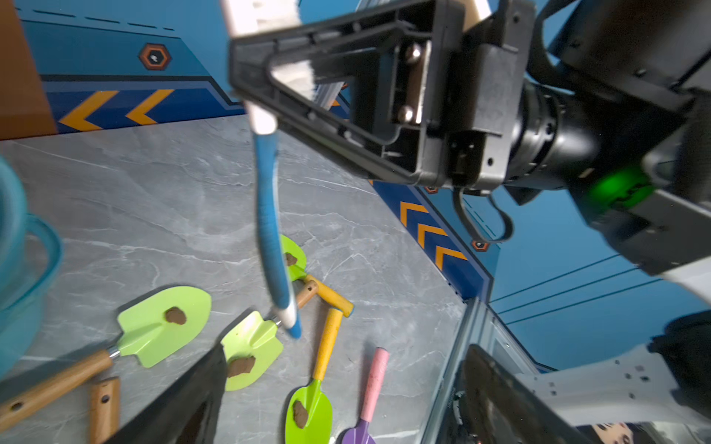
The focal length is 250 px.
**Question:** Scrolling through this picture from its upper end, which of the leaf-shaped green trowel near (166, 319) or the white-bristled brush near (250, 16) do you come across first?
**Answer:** the white-bristled brush

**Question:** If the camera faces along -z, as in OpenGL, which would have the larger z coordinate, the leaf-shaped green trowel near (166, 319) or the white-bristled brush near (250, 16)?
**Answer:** the white-bristled brush

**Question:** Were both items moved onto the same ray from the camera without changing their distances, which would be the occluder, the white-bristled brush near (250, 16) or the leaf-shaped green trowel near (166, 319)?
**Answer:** the white-bristled brush

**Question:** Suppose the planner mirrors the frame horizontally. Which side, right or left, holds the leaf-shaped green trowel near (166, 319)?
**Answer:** right

